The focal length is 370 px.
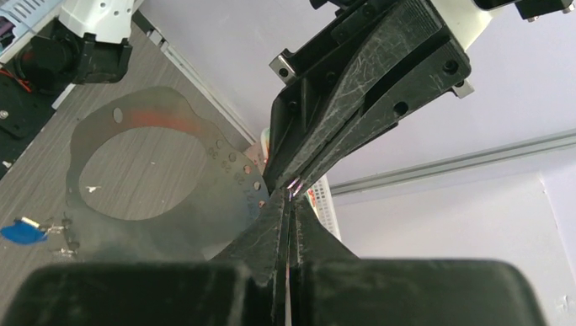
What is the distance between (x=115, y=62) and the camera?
0.463m

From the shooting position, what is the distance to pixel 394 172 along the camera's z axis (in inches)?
40.49

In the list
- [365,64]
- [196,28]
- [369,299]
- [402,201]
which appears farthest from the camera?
[402,201]

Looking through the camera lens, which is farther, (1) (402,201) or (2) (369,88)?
(1) (402,201)

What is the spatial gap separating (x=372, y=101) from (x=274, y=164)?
5.9cm

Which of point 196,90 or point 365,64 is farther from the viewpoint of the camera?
point 196,90

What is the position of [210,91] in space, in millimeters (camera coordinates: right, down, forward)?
(-185, -170, 868)

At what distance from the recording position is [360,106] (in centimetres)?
18.2

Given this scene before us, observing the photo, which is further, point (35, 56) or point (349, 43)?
point (35, 56)

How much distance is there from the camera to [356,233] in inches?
39.99

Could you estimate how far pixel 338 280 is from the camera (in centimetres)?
3.4

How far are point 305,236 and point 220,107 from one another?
79.3 centimetres

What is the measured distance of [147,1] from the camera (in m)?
0.733

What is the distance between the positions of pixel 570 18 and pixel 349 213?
687 millimetres

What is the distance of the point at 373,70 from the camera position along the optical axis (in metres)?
0.179

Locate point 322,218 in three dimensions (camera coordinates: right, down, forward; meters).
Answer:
(0.093, 0.146, 0.960)

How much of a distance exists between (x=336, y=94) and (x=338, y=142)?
0.023 m

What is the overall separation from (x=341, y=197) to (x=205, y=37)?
608 millimetres

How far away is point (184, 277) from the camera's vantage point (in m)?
0.034

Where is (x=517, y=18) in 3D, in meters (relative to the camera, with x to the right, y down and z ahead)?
(0.415, -0.262, 0.637)

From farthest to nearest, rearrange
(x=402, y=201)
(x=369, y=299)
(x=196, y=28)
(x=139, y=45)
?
(x=402, y=201) → (x=196, y=28) → (x=139, y=45) → (x=369, y=299)

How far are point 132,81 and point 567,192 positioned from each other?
93.8 centimetres

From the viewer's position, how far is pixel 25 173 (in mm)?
474
